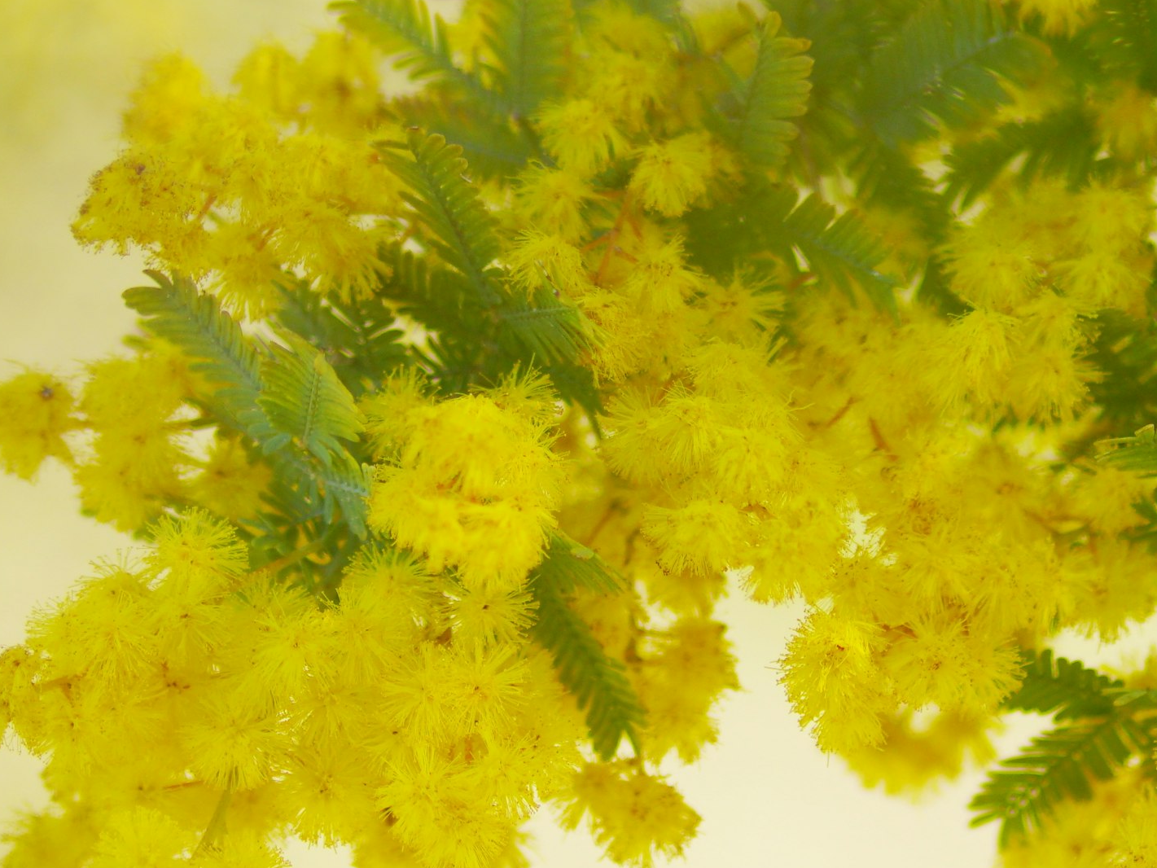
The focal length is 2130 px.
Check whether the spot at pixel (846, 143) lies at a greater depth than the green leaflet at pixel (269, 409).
Yep
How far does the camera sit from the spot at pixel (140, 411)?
It's 15.6 centimetres away.
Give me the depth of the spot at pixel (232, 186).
Estimated at 15.2 centimetres.
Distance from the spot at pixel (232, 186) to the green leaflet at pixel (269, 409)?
The distance is about 2.0 centimetres.
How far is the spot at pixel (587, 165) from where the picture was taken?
Looks like 15.8 centimetres.
